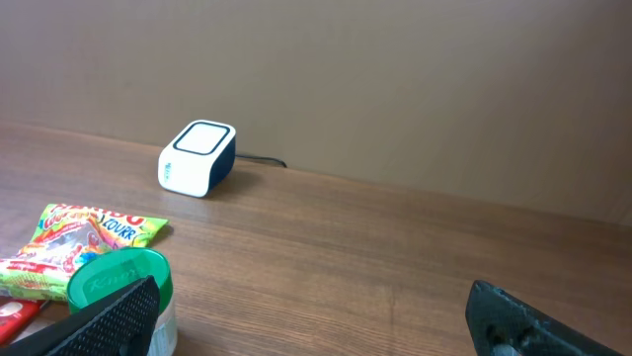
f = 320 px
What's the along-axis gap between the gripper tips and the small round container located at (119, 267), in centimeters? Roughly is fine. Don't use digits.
Eleven centimetres
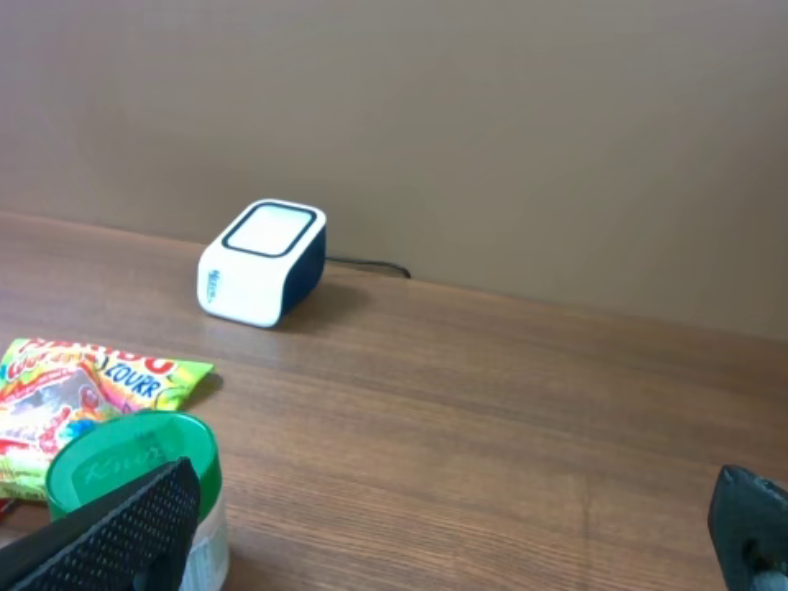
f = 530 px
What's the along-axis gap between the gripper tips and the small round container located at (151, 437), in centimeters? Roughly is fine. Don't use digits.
Twelve centimetres
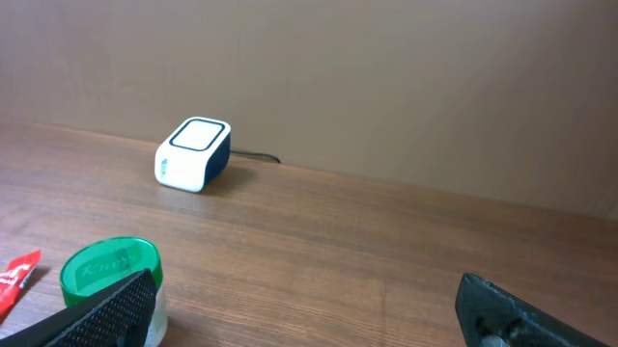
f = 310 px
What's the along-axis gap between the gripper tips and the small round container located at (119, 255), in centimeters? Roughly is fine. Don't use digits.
Twelve centimetres
